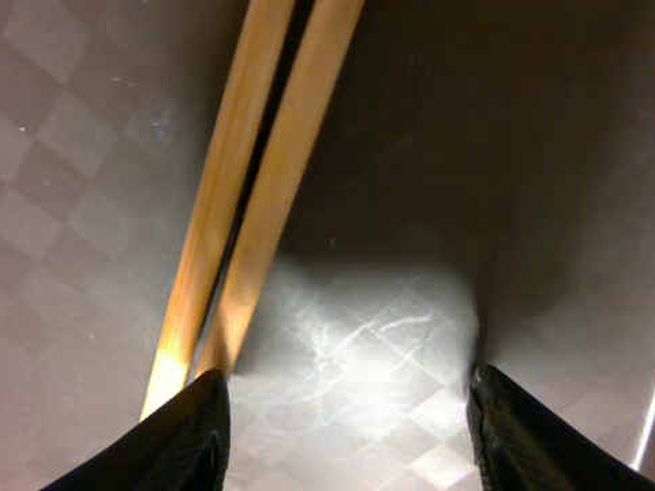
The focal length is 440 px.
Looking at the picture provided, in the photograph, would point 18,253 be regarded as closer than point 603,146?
No

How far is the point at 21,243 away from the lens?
9.6cm

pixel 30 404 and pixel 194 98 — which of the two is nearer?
pixel 194 98

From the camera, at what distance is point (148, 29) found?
0.076 meters

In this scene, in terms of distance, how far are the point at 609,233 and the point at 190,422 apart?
82mm

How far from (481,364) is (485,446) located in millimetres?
17

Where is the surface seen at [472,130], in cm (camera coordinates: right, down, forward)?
(2.6, -2.0, 7.7)

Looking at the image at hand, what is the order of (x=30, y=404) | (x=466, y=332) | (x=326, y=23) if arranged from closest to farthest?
1. (x=326, y=23)
2. (x=466, y=332)
3. (x=30, y=404)

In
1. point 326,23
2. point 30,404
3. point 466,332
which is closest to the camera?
point 326,23

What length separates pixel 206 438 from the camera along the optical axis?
0.269 ft

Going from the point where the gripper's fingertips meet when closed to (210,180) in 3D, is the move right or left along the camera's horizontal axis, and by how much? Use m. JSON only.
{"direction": "left", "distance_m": 0.024}

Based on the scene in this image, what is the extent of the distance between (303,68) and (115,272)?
0.059 metres

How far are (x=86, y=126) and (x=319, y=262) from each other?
5.1 centimetres

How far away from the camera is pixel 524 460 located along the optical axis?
6.9cm

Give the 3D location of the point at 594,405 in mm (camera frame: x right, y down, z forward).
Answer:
(60, 36, 98)

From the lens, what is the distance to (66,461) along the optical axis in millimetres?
124

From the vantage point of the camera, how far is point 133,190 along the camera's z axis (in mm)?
88

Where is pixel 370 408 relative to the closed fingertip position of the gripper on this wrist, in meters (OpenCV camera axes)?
(0.007, 0.004, 0.010)

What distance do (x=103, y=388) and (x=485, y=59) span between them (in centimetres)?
11.2

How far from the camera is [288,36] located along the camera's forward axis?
7.3 centimetres

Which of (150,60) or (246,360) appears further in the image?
(246,360)

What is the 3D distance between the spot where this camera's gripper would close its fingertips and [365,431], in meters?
0.018

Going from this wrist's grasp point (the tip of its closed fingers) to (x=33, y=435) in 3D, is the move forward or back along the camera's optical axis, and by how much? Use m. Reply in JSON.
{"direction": "forward", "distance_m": 0.026}

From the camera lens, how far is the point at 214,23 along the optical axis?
2.93 inches

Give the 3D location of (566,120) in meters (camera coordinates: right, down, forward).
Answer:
(0.041, -0.022, 0.074)

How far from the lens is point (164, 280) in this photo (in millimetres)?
96

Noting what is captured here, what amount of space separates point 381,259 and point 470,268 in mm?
18
